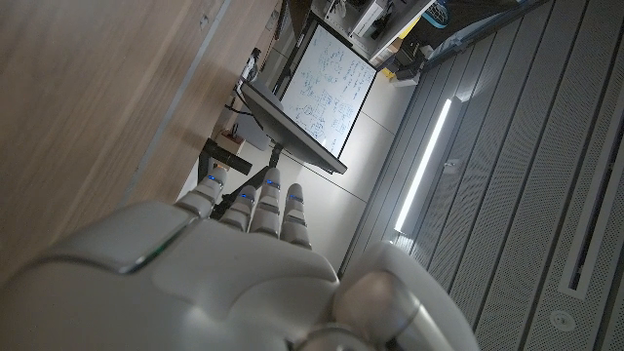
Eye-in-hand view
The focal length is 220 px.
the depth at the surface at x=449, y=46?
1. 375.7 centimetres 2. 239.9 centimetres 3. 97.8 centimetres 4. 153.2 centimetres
2. 239.9 centimetres
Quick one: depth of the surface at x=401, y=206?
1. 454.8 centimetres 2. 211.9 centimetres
2. 211.9 centimetres
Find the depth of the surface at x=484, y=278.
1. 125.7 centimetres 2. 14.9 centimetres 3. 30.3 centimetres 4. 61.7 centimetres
1. 125.7 centimetres
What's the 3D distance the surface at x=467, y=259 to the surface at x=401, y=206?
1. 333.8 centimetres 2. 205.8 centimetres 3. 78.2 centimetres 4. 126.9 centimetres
3. 78.2 centimetres
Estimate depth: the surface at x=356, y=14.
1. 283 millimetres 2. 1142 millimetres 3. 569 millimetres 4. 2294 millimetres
4. 2294 millimetres
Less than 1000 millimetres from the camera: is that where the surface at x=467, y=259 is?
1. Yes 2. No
2. No
